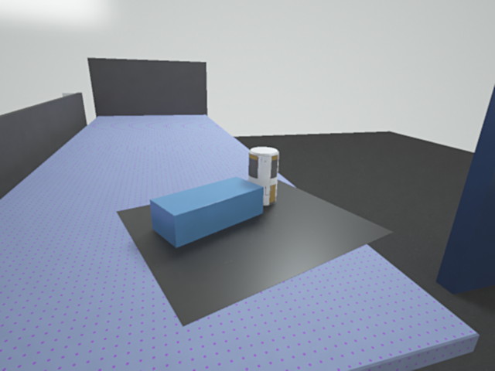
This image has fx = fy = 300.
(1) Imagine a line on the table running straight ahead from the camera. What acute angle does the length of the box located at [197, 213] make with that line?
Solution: 47 degrees
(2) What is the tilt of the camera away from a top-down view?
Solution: 69 degrees
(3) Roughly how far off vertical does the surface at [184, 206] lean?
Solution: 90 degrees
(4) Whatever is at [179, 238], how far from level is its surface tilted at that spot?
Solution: 89 degrees
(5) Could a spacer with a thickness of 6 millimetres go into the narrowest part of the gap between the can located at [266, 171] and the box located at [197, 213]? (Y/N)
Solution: Y
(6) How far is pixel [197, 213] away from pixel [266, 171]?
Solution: 193 millimetres
